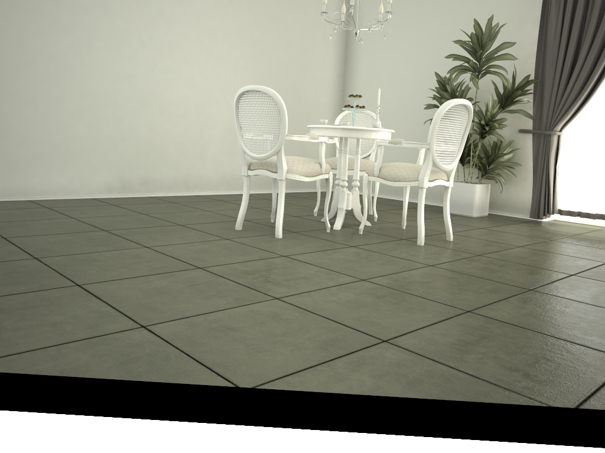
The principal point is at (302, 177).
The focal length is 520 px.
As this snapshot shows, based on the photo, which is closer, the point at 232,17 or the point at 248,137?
the point at 248,137

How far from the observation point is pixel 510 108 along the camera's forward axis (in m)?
5.84

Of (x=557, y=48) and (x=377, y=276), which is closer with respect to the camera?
(x=377, y=276)

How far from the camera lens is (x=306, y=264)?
2.93 meters

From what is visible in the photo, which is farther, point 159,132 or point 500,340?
point 159,132

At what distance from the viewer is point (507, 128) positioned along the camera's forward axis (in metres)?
5.86

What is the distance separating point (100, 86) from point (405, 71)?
3783 mm

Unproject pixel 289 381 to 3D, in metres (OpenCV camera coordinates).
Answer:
(-0.04, 0.58, 1.48)

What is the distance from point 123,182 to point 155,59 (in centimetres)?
136

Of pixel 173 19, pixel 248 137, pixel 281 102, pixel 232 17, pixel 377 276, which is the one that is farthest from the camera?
pixel 232 17

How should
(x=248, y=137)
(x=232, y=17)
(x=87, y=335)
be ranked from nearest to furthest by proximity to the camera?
(x=87, y=335), (x=248, y=137), (x=232, y=17)

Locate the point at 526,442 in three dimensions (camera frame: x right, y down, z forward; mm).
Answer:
(611, 725, 1422)

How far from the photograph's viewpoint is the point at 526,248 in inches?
151

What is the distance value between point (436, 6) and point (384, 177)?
11.7ft

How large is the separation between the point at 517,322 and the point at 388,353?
72 centimetres

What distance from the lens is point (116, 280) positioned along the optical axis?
2.39m

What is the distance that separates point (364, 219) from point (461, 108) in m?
1.08

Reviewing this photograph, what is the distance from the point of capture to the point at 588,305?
2.45 meters

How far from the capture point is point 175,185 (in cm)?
590

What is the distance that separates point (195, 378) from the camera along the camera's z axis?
147 centimetres

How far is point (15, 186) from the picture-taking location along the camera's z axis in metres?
4.78

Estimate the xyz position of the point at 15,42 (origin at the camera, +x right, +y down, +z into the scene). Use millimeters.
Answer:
(-2574, -1207, 4672)

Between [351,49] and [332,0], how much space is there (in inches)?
28.7
